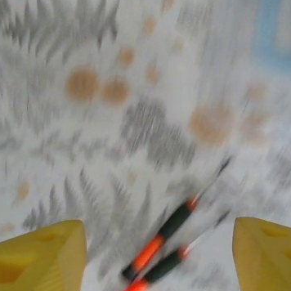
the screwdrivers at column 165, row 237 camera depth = 28.5 cm
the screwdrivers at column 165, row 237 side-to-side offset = 0.8 cm right
